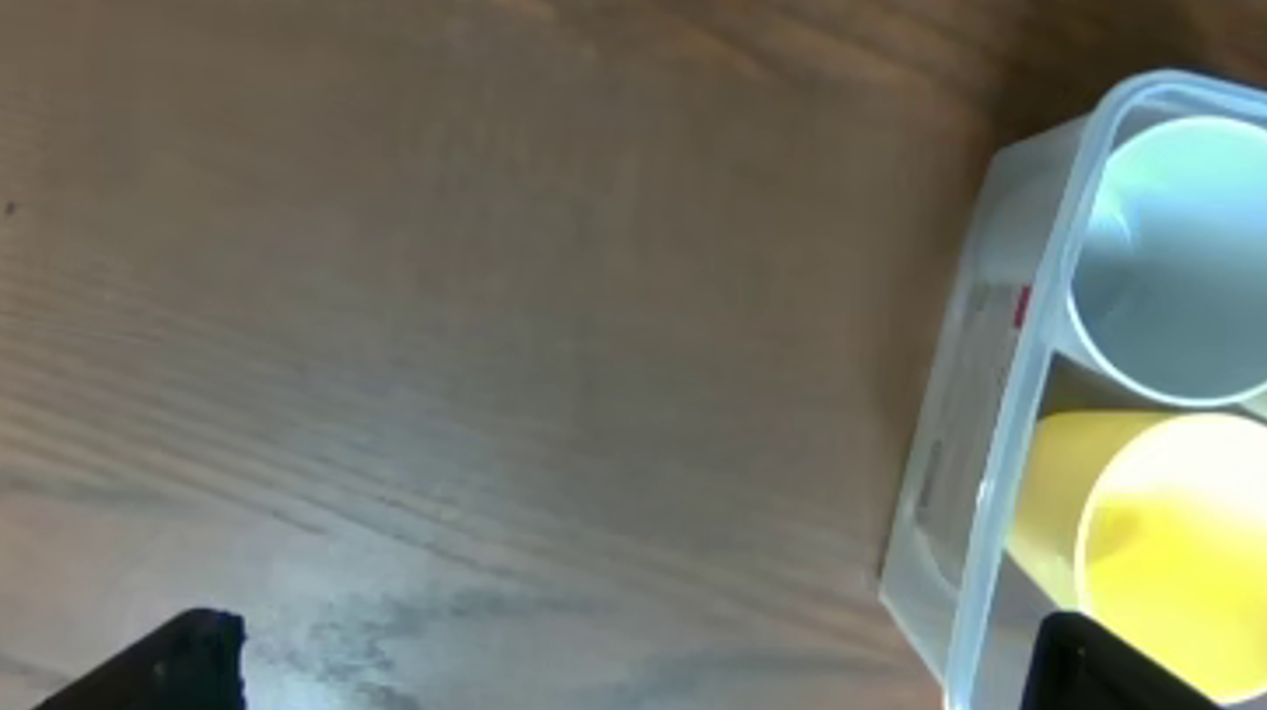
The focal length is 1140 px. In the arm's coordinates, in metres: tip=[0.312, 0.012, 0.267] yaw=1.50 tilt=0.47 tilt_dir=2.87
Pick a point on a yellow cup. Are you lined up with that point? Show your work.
Yellow cup: pixel (1181, 536)
Spot straight below the gripper: (528, 375)
Offset right in the image ≈ 0.187 m
Offset up in the image ≈ -0.042 m
Image right, in the arm's axes = (cos(yaw), sin(yaw)) = (cos(1.50), sin(1.50)) = (0.071, 0.997)
Image up, in the arm's axes = (-sin(yaw), cos(yaw)) = (-0.997, 0.071)
Move = offset right × image right + offset up × image up = 0.187 × (0.071, 0.997) + (-0.042) × (-0.997, 0.071) = (0.055, 0.183) m
New position = tip + move = (0.312, 0.012) + (0.055, 0.183) = (0.367, 0.195) m
Length of the move = √(0.055² + 0.183²) = 0.191 m
Lined up (within 0.02 m)? 0.191 ≥ 0.02, so no
